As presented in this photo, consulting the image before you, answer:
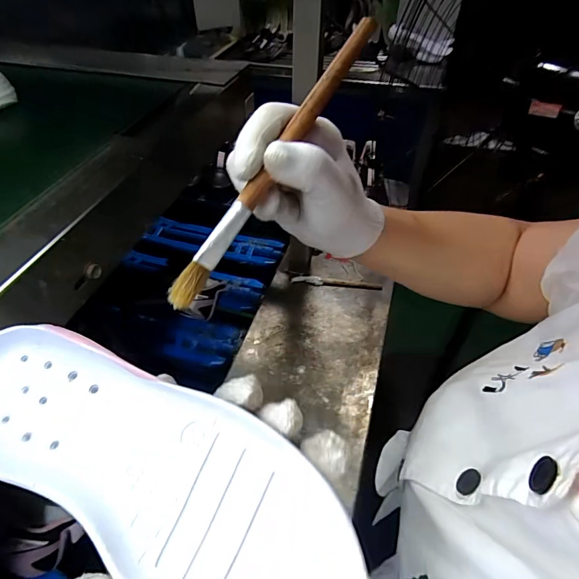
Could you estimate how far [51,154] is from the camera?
57.0 cm

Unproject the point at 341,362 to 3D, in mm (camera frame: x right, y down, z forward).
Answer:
(85, 121, 682)

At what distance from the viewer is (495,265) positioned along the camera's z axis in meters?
0.356

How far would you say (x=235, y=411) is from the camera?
213 mm

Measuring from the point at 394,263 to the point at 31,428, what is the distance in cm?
27.1

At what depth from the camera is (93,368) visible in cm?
23.2

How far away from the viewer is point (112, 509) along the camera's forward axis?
0.191 metres

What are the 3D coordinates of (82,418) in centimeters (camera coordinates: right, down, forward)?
(-11.7, 7.1, 21.8)

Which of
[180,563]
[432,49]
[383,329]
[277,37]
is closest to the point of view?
[180,563]

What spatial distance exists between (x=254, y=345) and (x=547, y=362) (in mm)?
499

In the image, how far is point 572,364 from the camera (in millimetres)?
240

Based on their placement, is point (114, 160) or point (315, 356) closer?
point (114, 160)

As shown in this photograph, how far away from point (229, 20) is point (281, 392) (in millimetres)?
2289

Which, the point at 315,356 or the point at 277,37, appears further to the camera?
the point at 277,37

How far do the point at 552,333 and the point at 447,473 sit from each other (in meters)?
0.118

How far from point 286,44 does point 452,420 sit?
226.1 centimetres

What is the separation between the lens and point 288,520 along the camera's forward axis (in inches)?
7.58

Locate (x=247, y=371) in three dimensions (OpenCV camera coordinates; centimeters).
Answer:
(-7.3, 13.6, 66.9)

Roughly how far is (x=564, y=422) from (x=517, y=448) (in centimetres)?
3.5

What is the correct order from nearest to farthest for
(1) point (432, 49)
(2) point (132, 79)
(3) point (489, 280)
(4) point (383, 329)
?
(3) point (489, 280), (2) point (132, 79), (4) point (383, 329), (1) point (432, 49)

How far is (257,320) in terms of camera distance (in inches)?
29.18

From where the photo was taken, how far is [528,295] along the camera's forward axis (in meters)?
0.360

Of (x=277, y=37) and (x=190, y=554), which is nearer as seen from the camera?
(x=190, y=554)
